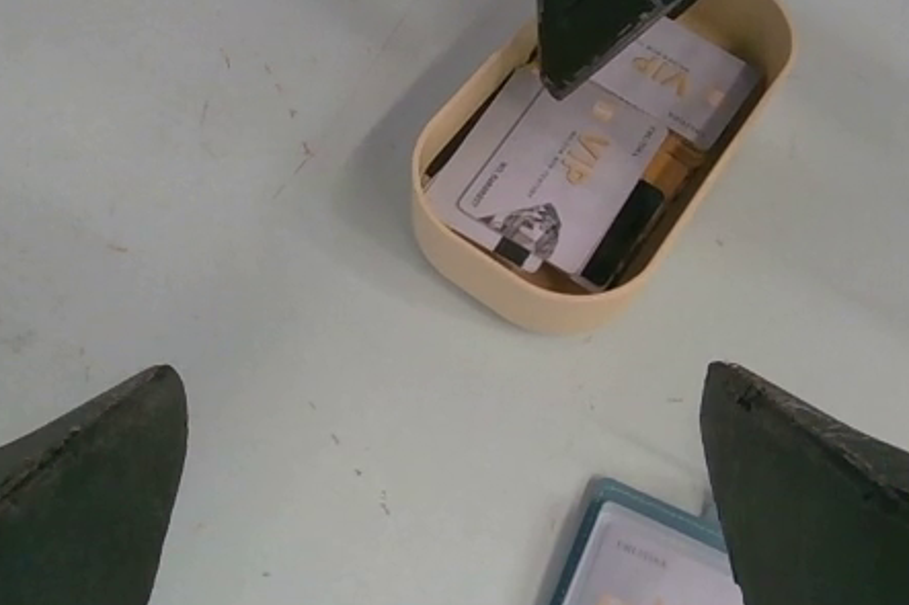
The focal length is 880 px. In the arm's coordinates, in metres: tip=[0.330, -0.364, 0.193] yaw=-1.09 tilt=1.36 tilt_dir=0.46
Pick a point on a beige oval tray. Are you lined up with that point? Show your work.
Beige oval tray: pixel (733, 17)
Spot straight below the gripper: (408, 567)
Gap right in the image ≈ 0.139 m
Gap up in the image ≈ 0.227 m
Image right, in the arm's axes = (cos(yaw), sin(yaw)) = (cos(-1.09), sin(-1.09)) = (0.462, -0.887)
Image up, in the arm's axes = (-sin(yaw), cos(yaw)) = (0.887, 0.462)
Move = gap right × image right + gap up × image up = 0.139 × (0.462, -0.887) + 0.227 × (0.887, 0.462) = (0.266, -0.018) m
New position = tip + move = (0.330, -0.364) + (0.266, -0.018) = (0.596, -0.382) m
Length of the move = √(0.266² + (-0.018)²) = 0.267 m
Lined up (within 0.02 m)? 0.267 ≥ 0.02, so no
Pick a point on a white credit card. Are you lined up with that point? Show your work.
White credit card: pixel (674, 74)
Spot straight below the gripper: (408, 567)
Gap right in the image ≈ 0.113 m
Gap up in the image ≈ 0.203 m
Image right, in the arm's axes = (cos(yaw), sin(yaw)) = (cos(-1.09), sin(-1.09)) = (0.462, -0.887)
Image up, in the arm's axes = (-sin(yaw), cos(yaw)) = (0.887, 0.462)
Move = gap right × image right + gap up × image up = 0.113 × (0.462, -0.887) + 0.203 × (0.887, 0.462) = (0.232, -0.006) m
New position = tip + move = (0.330, -0.364) + (0.232, -0.006) = (0.562, -0.370) m
Length of the move = √(0.232² + (-0.006)²) = 0.232 m
Lined up (within 0.02 m)? 0.232 ≥ 0.02, so no
